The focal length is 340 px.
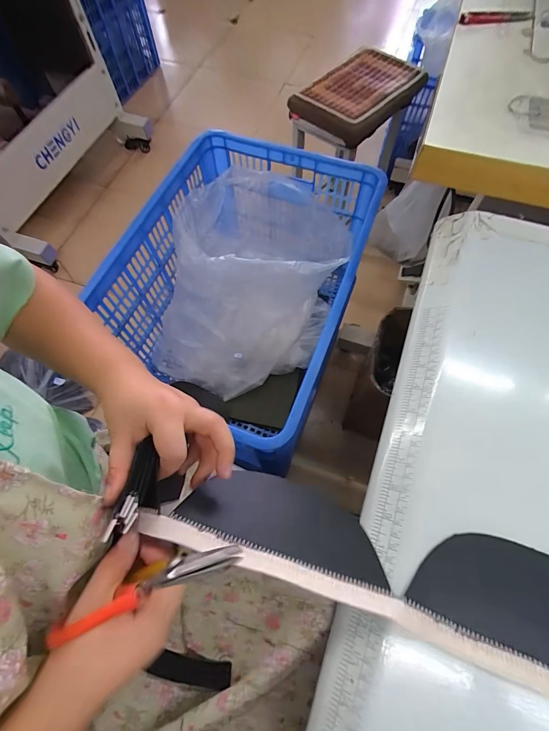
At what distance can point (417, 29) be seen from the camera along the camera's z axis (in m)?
1.26

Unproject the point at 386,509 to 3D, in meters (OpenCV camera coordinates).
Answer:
(0.098, 0.126, 0.295)

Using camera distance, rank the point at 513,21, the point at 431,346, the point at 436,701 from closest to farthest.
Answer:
the point at 436,701 → the point at 431,346 → the point at 513,21

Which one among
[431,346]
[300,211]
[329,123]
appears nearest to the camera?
[431,346]

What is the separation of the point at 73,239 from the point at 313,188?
60.20 inches

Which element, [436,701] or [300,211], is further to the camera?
[300,211]

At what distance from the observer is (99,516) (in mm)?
267

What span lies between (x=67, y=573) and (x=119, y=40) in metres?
2.04

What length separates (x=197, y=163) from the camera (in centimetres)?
70.3

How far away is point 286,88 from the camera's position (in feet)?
5.49

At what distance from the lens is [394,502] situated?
296 millimetres

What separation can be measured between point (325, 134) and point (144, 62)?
1.30 meters

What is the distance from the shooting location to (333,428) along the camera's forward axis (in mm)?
1042

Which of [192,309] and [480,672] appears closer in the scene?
[480,672]

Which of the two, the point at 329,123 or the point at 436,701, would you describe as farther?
the point at 329,123

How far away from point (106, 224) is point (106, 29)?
80.1 centimetres

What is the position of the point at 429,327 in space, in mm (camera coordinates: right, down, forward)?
(168, -42, 366)

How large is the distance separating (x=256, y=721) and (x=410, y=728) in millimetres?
229

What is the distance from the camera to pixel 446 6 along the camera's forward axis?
1201 mm

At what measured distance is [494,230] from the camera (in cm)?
40.3

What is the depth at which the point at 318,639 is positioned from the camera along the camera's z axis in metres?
0.38

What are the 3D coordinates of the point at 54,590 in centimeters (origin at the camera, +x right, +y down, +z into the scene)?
(-16.6, 17.0, 25.4)

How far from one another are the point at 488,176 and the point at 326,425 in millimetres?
770
